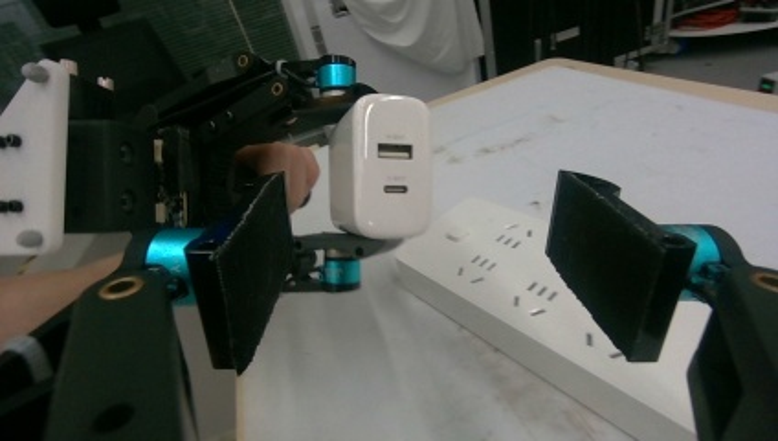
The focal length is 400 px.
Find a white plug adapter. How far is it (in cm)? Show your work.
Location: (378, 142)
Edge pixels: (379, 94), (379, 237)
Size in the image = 237 - 94 = 143 px
Physical size ~ 4.7 cm
Depth = focal length * physical size / size in the image = 400 * 4.7 / 143 = 13.1 cm
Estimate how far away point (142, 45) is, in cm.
200.5
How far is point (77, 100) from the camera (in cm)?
14.7
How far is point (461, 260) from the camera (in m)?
0.26
